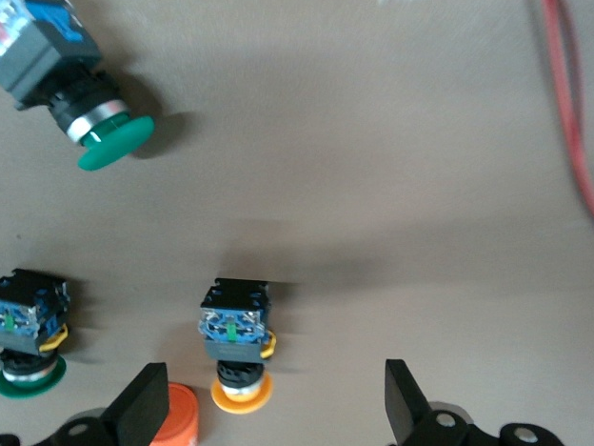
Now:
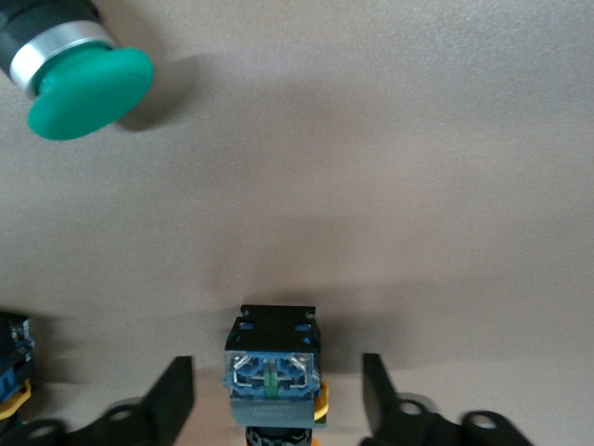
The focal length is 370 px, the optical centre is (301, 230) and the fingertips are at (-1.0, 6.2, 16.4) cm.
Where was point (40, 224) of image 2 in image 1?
[76, 217]
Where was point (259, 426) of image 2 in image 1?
[224, 360]
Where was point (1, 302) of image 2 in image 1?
[47, 269]
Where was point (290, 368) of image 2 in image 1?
[243, 321]
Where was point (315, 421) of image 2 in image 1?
[262, 359]
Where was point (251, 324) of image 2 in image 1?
[220, 291]
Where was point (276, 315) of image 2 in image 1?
[238, 286]
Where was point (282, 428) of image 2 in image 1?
[239, 362]
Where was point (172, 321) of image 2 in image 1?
[167, 287]
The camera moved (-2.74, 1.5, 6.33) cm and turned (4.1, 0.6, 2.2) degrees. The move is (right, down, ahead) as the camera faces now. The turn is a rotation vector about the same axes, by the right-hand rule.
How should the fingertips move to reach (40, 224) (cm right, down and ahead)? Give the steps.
Same point in image 1: (76, 217)
Lens distortion: small
With the camera's turn undone = (76, 217) rotated by (-4.1, -0.6, -2.2) degrees = (71, 252)
Parallax in x = 71 − 40 = 31 px
Pixels from centre = 71 − 301 = -230 px
Depth = (focal length × move right − pixels from centre × move ahead) / parallax = (370 × (-2.74) − (-230) × 6.33) / 31 = (-1013.8 − (-1455.9)) / 31 = 442.1 / 31 = 14.3 cm
Right of the camera ≈ -10.3 cm
Down from the camera ≈ -0.2 cm
From the fingertips = (right, down, depth) − fingertips = (-10.3, -0.2, 14.3) − (-1.0, 6.2, 16.4) = (-9.3, -6.4, -2.1) cm
If I closed now, would that point be between the fingertips? no
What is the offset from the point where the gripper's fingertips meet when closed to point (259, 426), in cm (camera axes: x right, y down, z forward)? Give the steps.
Same point in image 1: (224, 360)
Lens distortion: small
With the camera's turn undone = (224, 360) rotated by (-4.1, -0.6, -2.2) degrees = (223, 394)
Parallax in x = 223 − 259 = -36 px
Pixels from centre = 223 − 301 = -78 px
Depth = (focal length × move right − pixels from centre × move ahead) / parallax = (370 × (-2.74) − (-78) × 6.33) / (-36) = (-1013.8 − (-493.74)) / (-36) = -520.06 / (-36) = 14.4 cm
Right of the camera = (x − centre x) × depth / focal length = (259 − 301) × 14.4 / 370 = -1.6 cm
Down from the camera = (y − centre y) × depth / focal length = (426 − 230) × 14.4 / 370 = 7.6 cm
From the fingertips = (right, down, depth) − fingertips = (-1.6, 7.6, 14.4) − (-1.0, 6.2, 16.4) = (-0.6, 1.4, -2.0) cm
If I closed now, would that point be between the fingertips? maybe
